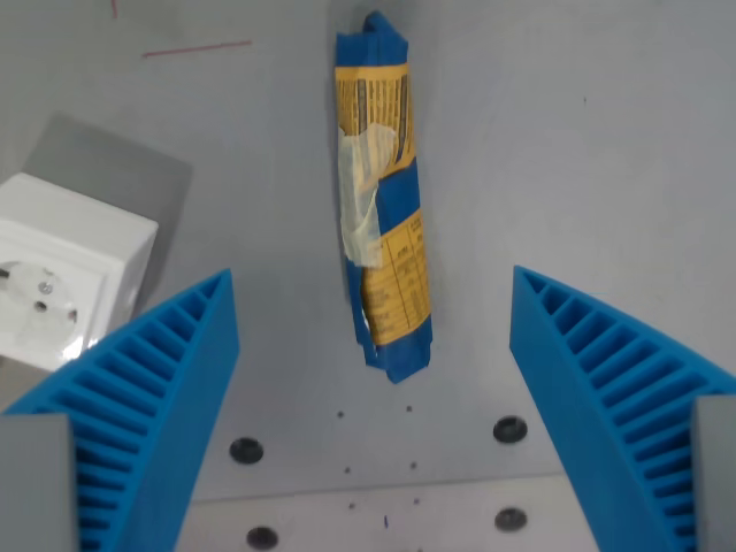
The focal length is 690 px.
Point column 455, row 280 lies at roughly 33 centimetres from the camera.
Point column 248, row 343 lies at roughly 35 centimetres from the camera.
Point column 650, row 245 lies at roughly 33 centimetres from the camera.
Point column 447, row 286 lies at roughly 34 centimetres from the camera.
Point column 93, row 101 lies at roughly 30 centimetres from the camera.
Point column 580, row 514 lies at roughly 39 centimetres from the camera.
